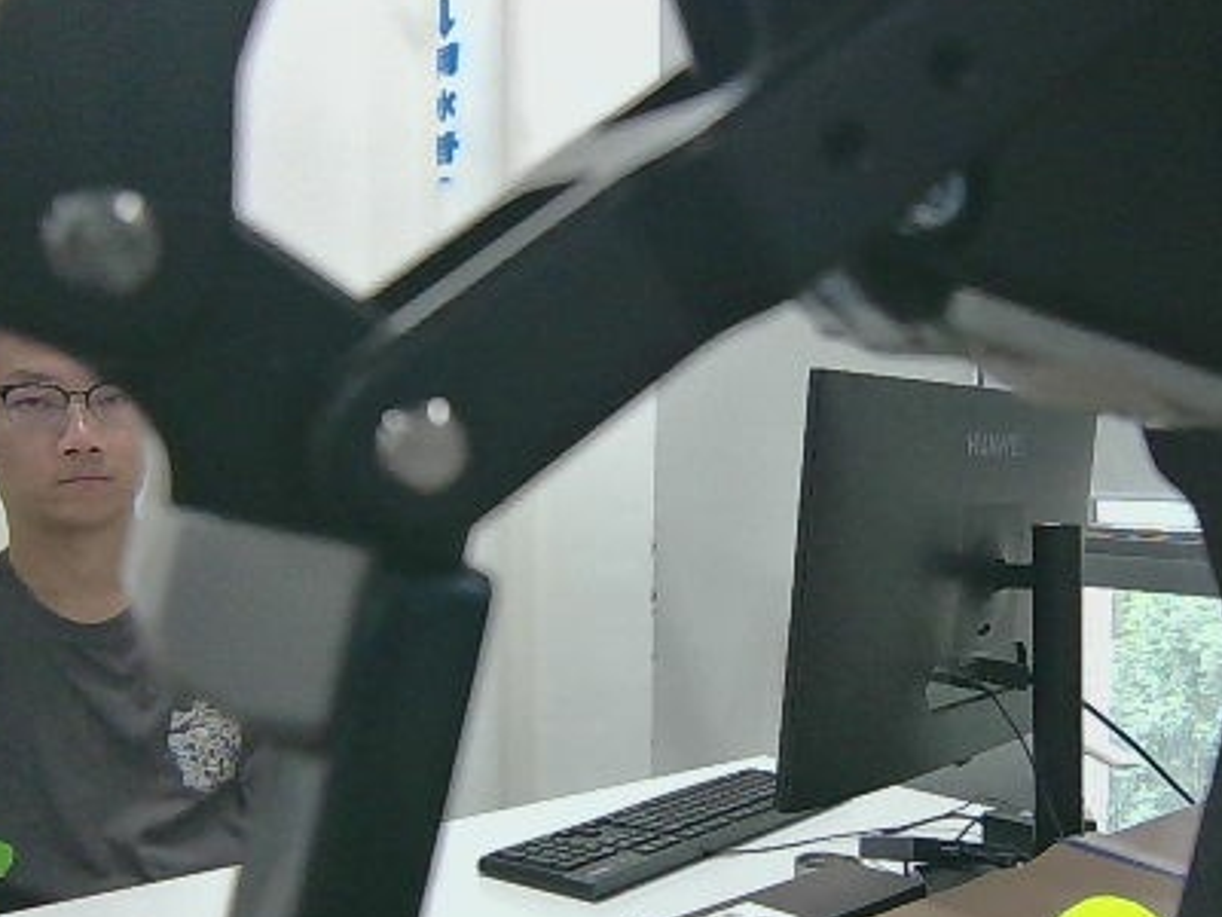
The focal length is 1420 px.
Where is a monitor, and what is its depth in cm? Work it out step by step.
Location: (942, 502)
Opposite edges: (931, 775), (963, 385)
Size in pixels = sqrt((963 - 931)**2 + (775 - 385)**2) = 391 px
Real size ~ 32.0 cm
Distance from the camera = focal length * real size / size in pixels = 1420 * 32.0 / 391 = 116.2 cm
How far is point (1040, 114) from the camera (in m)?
0.096
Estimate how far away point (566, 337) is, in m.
0.085
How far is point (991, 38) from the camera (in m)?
0.090
